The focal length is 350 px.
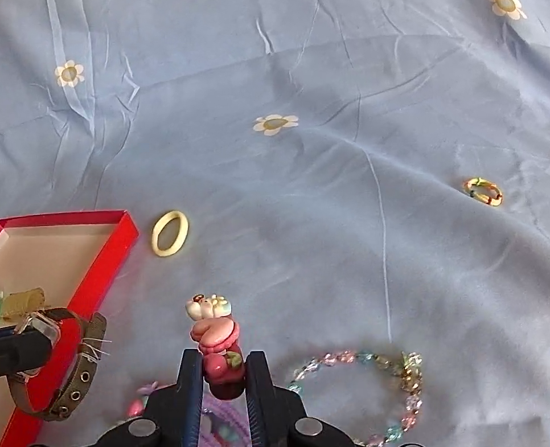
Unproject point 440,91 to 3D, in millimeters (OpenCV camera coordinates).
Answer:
(173, -138, 315)

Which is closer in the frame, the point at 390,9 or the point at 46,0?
the point at 390,9

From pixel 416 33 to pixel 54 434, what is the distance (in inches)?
19.43

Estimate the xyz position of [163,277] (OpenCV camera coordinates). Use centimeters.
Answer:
(-8.0, 3.9, 24.2)

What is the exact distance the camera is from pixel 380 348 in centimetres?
16.7

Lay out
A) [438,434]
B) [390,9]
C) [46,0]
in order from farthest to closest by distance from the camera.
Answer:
[46,0]
[390,9]
[438,434]

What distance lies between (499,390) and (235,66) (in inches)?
16.31

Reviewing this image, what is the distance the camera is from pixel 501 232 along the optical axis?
185mm

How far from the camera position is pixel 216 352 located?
11.9cm

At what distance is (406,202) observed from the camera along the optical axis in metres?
0.226

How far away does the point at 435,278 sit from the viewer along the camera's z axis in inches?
7.15

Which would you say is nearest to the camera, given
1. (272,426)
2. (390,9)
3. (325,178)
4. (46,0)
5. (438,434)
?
(272,426)

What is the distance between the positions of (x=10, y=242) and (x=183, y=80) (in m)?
0.296

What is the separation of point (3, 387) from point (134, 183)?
0.742 feet

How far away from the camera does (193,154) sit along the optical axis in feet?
1.116

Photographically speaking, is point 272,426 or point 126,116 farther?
point 126,116

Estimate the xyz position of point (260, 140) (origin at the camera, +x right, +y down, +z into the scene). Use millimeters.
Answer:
(-12, -79, 328)

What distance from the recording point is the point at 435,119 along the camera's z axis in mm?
297

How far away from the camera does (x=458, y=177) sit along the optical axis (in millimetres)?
244

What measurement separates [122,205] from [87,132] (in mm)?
214

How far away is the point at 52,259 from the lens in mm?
283

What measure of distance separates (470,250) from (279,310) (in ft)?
0.400

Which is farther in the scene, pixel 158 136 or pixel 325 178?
pixel 158 136
